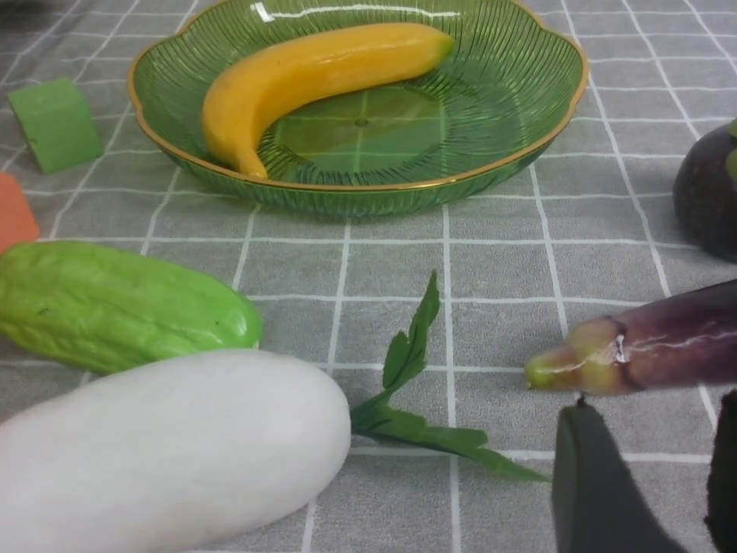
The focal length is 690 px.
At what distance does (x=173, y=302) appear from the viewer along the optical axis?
253 mm

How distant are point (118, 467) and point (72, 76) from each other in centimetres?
37.5

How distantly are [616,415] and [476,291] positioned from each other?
0.083 metres

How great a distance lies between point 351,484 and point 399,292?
0.099 m

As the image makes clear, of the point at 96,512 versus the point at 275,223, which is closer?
the point at 96,512

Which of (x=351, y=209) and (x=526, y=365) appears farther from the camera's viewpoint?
(x=351, y=209)

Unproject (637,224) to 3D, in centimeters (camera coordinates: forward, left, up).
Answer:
(34.1, -13.3, 2.6)

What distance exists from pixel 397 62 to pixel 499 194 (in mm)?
131

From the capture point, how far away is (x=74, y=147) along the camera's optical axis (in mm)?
397

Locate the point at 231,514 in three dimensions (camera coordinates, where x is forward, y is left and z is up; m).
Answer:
(0.205, 0.040, -0.070)

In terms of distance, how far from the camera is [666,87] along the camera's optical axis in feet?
1.465

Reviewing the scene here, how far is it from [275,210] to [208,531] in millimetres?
190

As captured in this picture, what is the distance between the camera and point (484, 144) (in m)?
0.405

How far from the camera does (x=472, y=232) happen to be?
0.342 meters

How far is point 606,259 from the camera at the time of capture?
12.71 inches

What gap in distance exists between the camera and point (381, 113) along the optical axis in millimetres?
438

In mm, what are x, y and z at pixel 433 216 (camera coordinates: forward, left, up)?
(354, -33, 31)

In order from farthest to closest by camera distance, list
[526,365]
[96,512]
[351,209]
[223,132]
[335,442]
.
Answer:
1. [223,132]
2. [351,209]
3. [526,365]
4. [335,442]
5. [96,512]

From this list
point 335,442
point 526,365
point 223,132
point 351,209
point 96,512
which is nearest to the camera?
point 96,512

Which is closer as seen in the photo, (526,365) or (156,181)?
(526,365)

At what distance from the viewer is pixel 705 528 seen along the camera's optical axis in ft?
0.732

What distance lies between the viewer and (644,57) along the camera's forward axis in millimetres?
481

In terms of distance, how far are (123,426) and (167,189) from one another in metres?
0.205
